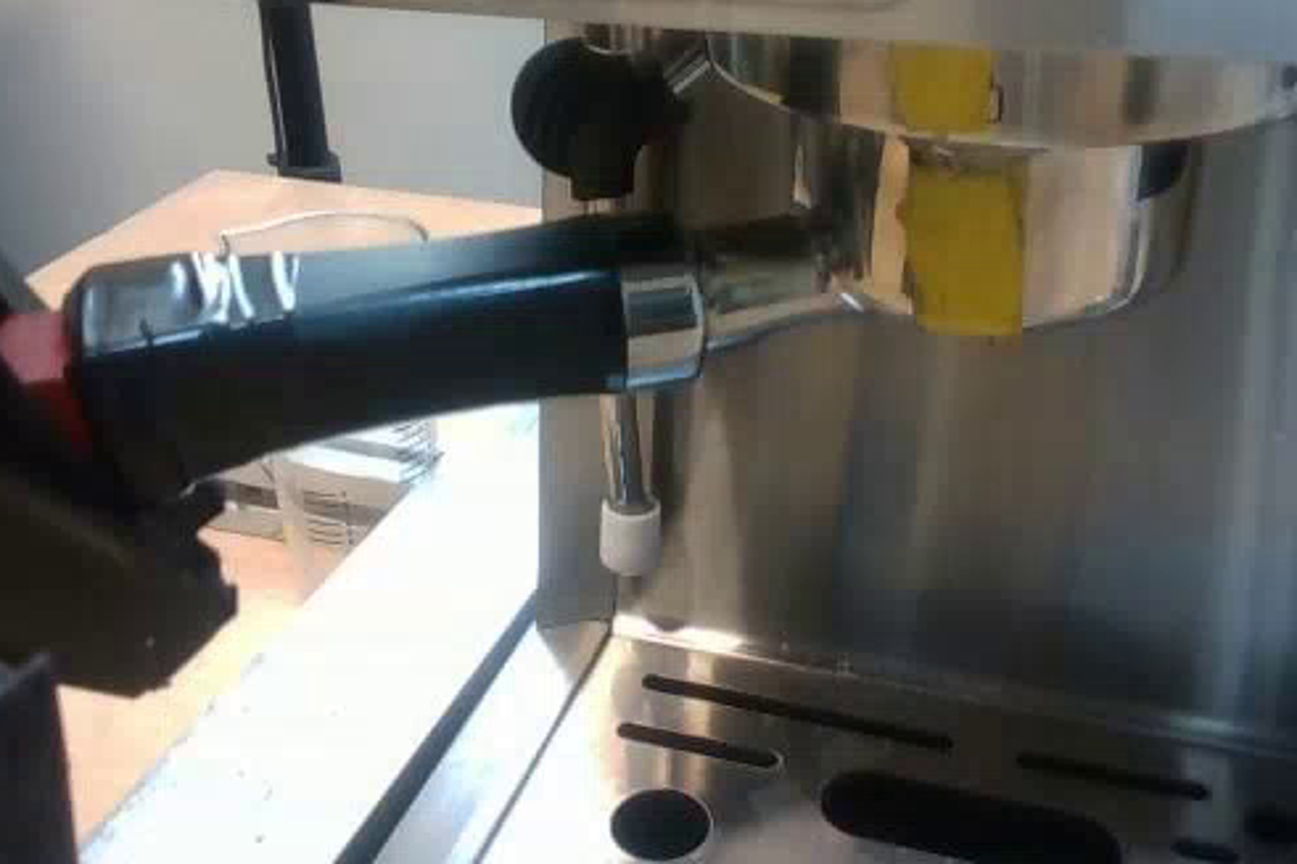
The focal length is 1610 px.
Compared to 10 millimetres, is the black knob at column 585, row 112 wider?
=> yes
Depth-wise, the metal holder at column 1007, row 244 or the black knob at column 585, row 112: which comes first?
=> metal holder
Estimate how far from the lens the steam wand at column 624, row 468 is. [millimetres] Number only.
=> 339
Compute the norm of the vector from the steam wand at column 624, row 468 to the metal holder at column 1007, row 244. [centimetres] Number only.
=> 13.4
